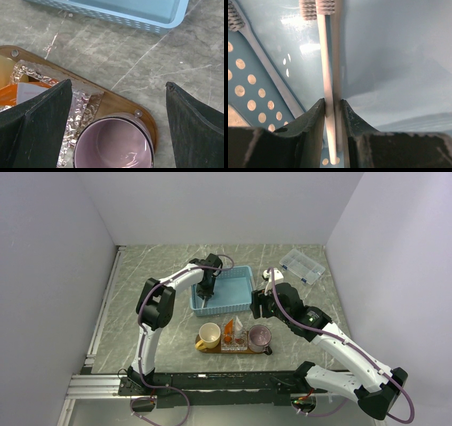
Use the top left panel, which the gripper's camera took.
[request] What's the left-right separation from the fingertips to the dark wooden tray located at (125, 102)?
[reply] 0.4 cm right
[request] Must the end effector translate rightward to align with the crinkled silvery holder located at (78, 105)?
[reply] nope
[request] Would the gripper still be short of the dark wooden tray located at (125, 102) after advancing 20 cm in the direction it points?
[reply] nope
